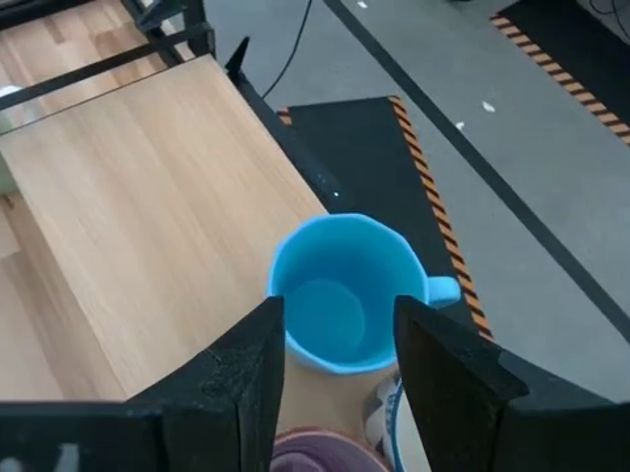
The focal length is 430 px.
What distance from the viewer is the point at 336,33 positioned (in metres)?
1.829

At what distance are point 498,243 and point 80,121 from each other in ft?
4.761

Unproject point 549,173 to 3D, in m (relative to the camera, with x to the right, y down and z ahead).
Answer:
(0.919, -0.245, 1.686)

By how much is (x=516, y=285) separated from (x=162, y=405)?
1603 millimetres

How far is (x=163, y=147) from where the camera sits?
35.4cm

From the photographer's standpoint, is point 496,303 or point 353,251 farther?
point 496,303

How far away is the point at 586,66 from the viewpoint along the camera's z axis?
6.416ft

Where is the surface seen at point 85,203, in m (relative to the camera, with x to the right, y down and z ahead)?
(-0.178, -0.025, 0.326)

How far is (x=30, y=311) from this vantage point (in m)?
0.425

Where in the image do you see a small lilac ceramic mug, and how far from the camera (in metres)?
(320,451), 0.204 metres

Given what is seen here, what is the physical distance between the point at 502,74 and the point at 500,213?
2.277 ft

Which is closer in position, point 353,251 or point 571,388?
point 571,388

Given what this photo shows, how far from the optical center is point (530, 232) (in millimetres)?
1564

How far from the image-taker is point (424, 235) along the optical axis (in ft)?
4.884

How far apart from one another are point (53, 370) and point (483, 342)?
0.451 meters

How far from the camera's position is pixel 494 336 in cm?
138.3

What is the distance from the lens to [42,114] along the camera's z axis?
348mm

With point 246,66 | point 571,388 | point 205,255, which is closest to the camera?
point 571,388
